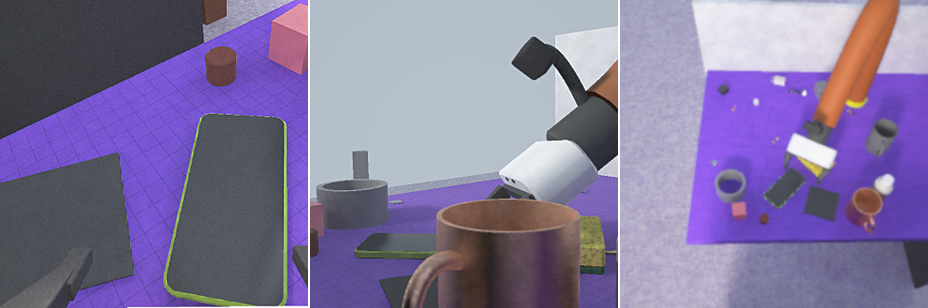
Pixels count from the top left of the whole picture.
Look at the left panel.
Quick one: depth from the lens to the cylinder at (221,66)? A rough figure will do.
Relative to the camera, the cylinder at (221,66) sits at a depth of 26 cm.
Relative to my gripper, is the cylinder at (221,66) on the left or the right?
Relative to the gripper, the cylinder at (221,66) is on the right.
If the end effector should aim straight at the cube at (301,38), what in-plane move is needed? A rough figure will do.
Getting the TCP in line with the cube at (301,38) takes 9 cm right and 12 cm up.
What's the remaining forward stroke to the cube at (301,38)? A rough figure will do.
Measured along the approach axis, the fingertips are short of the cube at (301,38) by 13 cm.
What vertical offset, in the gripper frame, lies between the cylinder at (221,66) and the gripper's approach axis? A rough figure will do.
On the wrist cam picture, the cylinder at (221,66) is away from where the fingers aim, vertically, by 10 cm up.
